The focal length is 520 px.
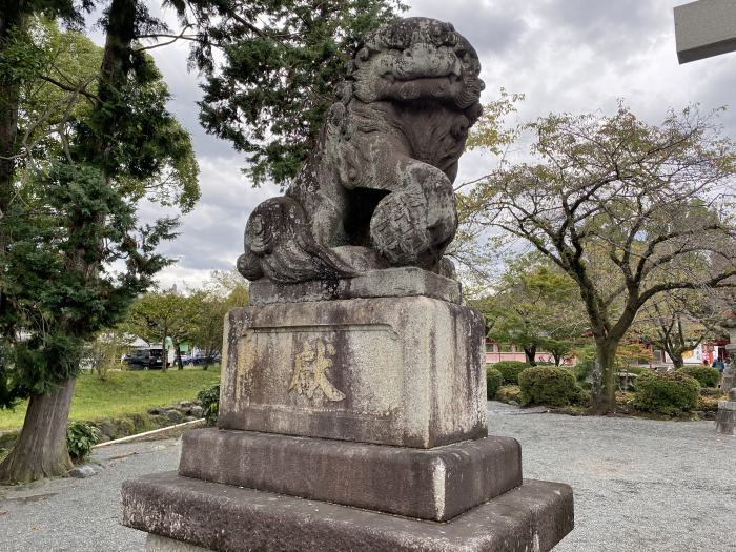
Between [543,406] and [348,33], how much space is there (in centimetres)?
1235

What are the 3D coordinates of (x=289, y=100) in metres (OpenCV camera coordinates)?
(-1.17, -2.62, 7.80)

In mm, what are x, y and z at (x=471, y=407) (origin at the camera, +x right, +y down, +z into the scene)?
(465, 590, 2344)

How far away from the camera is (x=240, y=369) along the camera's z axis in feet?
8.58

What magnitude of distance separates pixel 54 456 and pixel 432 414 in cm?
744

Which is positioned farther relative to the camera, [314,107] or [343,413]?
[314,107]

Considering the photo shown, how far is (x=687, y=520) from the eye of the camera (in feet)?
17.6

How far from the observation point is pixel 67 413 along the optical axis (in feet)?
24.5

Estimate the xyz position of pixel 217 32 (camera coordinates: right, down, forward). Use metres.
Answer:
(-2.30, -3.71, 7.95)

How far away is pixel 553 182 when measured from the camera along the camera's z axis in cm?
1236

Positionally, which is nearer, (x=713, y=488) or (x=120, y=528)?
(x=120, y=528)

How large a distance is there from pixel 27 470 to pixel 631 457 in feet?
30.2

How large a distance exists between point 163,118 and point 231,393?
6.05m

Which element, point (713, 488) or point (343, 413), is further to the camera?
point (713, 488)

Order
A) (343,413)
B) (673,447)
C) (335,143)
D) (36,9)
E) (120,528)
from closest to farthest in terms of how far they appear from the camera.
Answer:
(343,413) → (335,143) → (120,528) → (36,9) → (673,447)

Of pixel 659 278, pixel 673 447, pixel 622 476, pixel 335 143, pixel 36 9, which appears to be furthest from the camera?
pixel 659 278

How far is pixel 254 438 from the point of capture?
2.38m

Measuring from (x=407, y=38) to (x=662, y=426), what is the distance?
12.4m

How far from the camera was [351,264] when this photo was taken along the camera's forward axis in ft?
7.90

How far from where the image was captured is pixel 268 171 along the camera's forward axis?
8.41 meters

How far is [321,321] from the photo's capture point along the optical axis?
235 cm

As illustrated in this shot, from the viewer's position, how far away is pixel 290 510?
79.1 inches

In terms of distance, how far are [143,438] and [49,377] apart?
4.44 meters
